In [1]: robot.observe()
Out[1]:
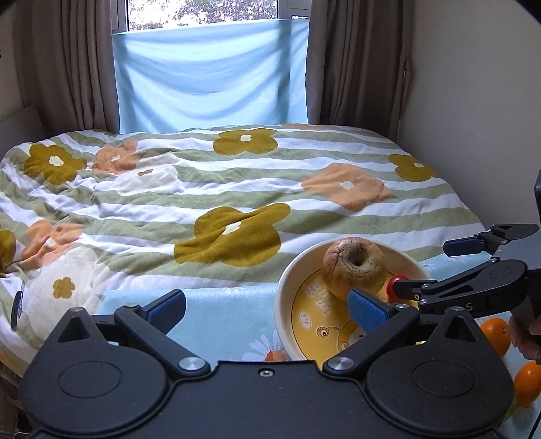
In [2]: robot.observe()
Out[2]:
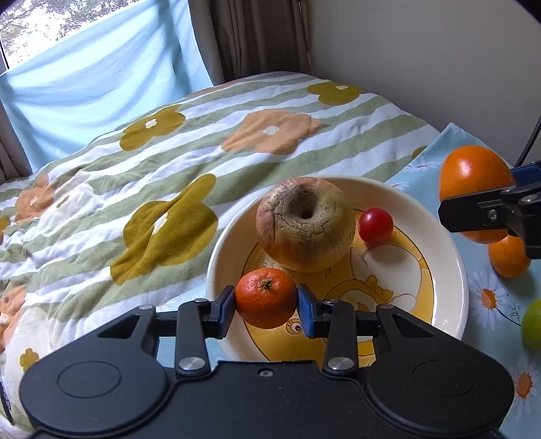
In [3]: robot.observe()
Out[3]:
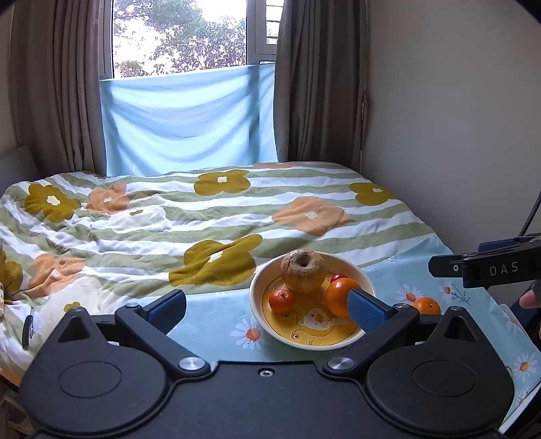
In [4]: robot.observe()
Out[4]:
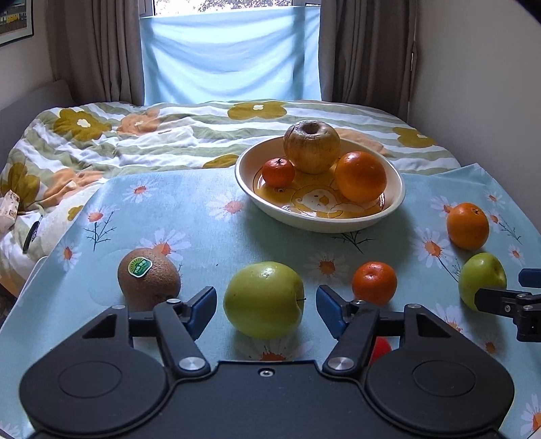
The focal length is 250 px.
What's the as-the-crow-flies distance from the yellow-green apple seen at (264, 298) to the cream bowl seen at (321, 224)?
approx 10.6cm
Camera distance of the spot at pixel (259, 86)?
About 135.8cm from the camera.
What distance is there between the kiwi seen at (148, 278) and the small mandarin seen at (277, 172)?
About 18.0cm.
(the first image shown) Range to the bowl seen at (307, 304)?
Looks like 27.0cm.
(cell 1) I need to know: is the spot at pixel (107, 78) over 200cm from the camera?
No
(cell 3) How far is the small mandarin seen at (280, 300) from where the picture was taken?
Somewhere near 36.0cm.
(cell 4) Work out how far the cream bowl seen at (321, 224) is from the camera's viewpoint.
Estimated at 21.7cm.
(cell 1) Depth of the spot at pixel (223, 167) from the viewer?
I'd say 84.8cm.
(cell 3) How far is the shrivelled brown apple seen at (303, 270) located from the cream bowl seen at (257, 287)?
Close to 7.8cm.
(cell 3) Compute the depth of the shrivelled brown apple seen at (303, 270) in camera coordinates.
Roughly 36.9cm from the viewpoint.
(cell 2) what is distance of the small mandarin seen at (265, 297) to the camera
About 13.1cm.
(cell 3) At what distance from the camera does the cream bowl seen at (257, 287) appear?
Around 39.0cm.
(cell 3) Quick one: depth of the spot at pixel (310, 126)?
I'd estimate 140.9cm.
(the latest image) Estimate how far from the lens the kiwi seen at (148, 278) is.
17.0cm from the camera.
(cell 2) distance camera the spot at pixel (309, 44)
Around 104.3cm.
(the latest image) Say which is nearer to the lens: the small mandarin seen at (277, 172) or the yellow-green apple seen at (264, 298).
Looks like the yellow-green apple.
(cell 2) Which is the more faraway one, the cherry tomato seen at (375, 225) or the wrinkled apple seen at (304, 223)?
It's the cherry tomato.
